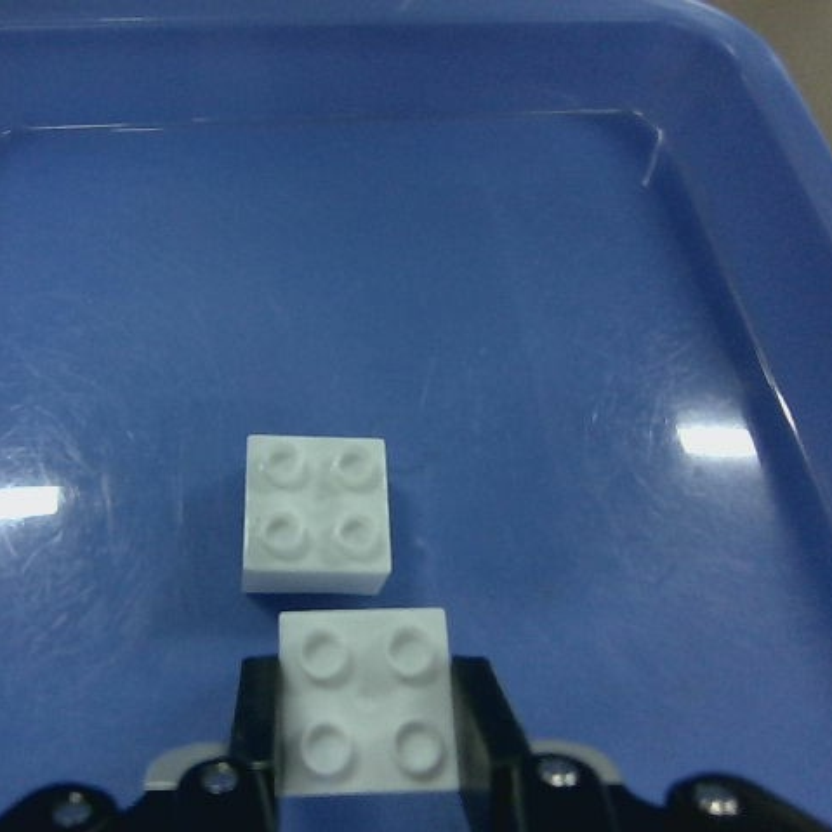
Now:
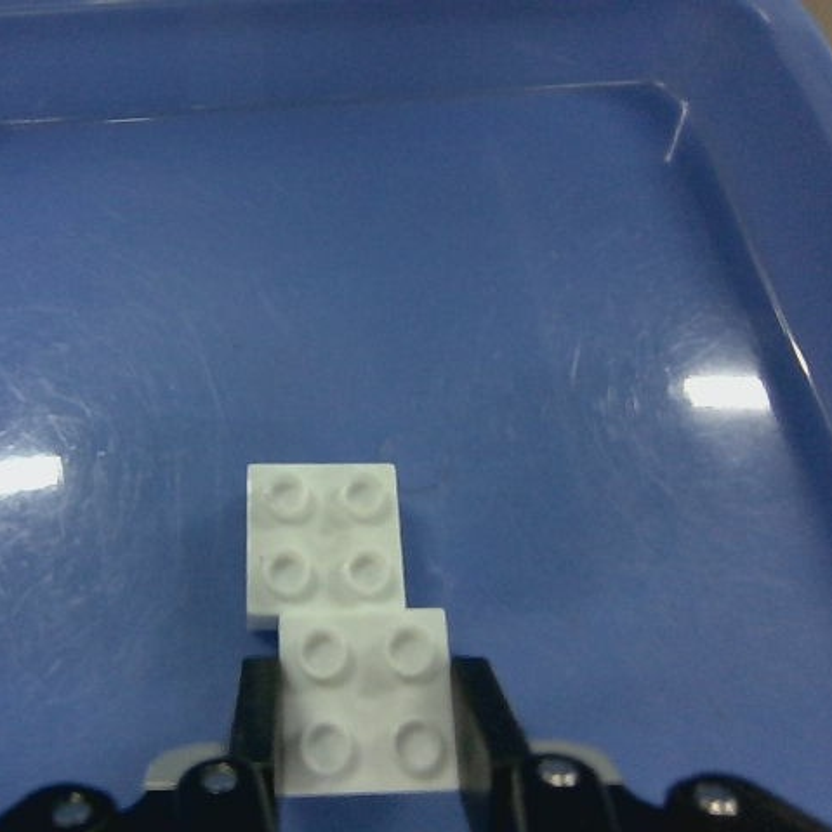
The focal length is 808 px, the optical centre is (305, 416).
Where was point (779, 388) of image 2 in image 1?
[748, 392]
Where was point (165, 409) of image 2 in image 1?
[172, 389]
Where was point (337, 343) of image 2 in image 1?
[334, 335]
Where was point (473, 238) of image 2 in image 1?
[462, 246]
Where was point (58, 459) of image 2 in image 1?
[69, 433]
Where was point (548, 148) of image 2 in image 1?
[533, 167]
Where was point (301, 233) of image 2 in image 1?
[302, 236]
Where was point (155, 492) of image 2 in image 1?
[160, 464]
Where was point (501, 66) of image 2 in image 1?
[491, 92]
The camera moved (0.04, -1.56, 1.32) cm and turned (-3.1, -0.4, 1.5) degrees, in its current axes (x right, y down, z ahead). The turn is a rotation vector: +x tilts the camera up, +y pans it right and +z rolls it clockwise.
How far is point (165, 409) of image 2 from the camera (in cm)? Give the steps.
Same point in image 1: (172, 389)
Lens distortion: small
With the camera's turn undone = (172, 389) rotated by (3.1, 0.4, -1.5) degrees = (176, 349)
Parallax in y = 349 - 409 = -60 px
Pixels from centre = 349 - 416 = -67 px
Depth = (focal length × move down - pixels from centre × move ahead) / parallax = (808 × (-1.56) - (-67) × 1.32) / (-60) = (-1260.48 - (-88.44)) / (-60) = -1172.04 / (-60) = 19.5 cm
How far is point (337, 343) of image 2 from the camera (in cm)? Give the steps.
Same point in image 1: (334, 335)
Lens distortion: small
With the camera's turn undone = (334, 335) rotated by (3.1, 0.4, -1.5) degrees = (337, 290)
Parallax in y = 290 - 343 = -53 px
Pixels from centre = 290 - 416 = -126 px
Depth = (focal length × move down - pixels from centre × move ahead) / parallax = (808 × (-1.56) - (-126) × 1.32) / (-53) = (-1260.48 - (-166.32)) / (-53) = -1094.16 / (-53) = 20.6 cm
